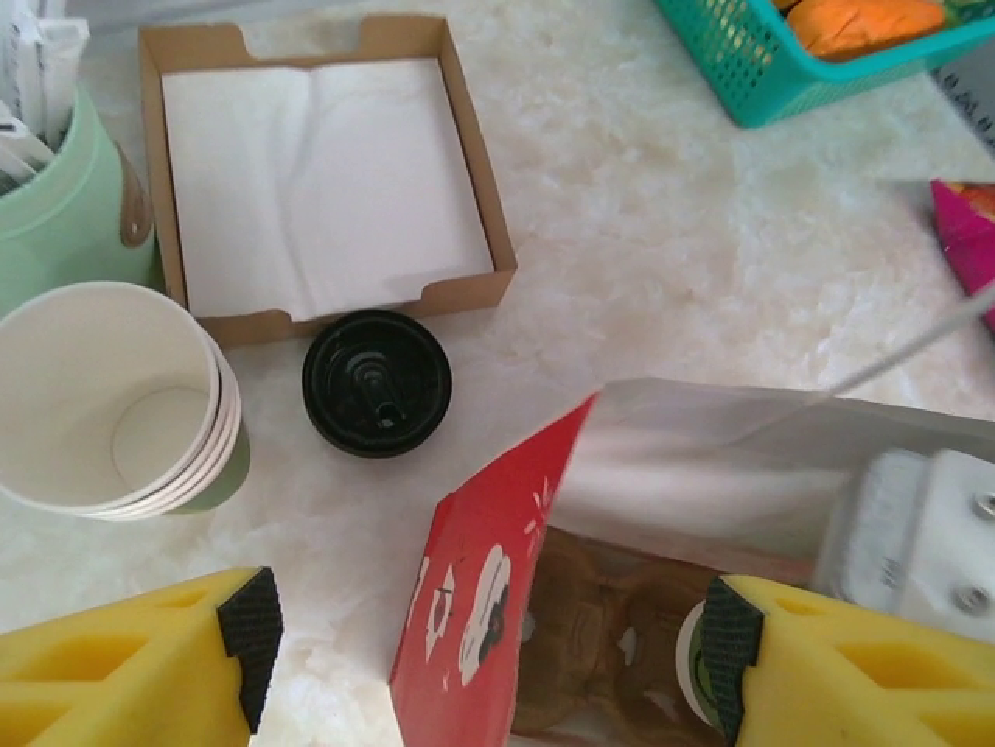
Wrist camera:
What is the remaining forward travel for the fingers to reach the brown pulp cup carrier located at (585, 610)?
Roughly 19.1 centimetres.

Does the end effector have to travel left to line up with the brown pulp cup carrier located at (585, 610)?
No.

